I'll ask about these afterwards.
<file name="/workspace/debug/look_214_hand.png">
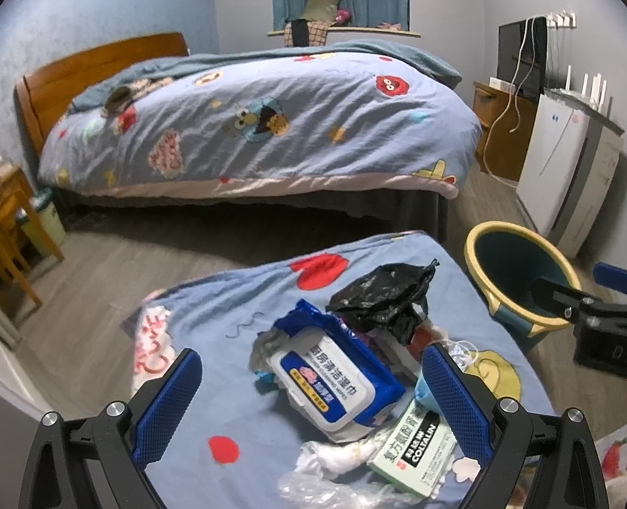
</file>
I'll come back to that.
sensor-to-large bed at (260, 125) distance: 623 mm
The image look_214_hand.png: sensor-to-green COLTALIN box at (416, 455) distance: 192 mm
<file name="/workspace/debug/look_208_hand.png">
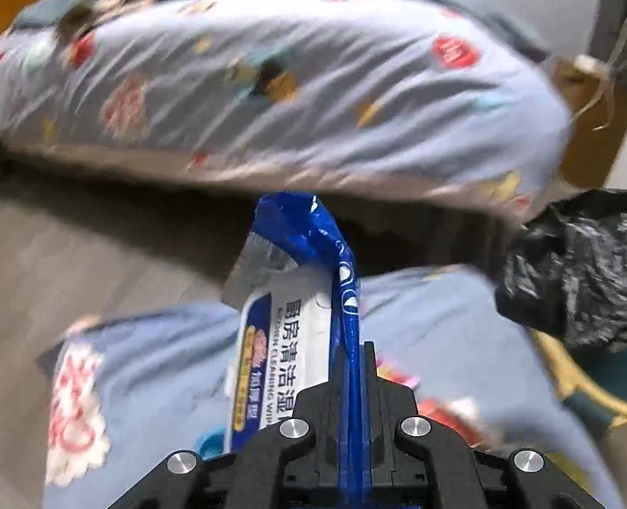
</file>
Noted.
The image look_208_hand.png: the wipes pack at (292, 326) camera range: 145 mm
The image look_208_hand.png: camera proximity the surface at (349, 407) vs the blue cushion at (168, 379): the surface at (349, 407)
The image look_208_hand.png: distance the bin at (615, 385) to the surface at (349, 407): 596 mm
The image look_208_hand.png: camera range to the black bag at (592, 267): 172 mm
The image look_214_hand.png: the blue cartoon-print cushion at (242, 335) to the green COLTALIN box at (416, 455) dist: 262 mm
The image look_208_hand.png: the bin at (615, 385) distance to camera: 406 mm
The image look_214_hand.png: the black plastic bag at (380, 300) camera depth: 280 mm
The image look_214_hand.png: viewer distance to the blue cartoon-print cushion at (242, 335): 350 mm
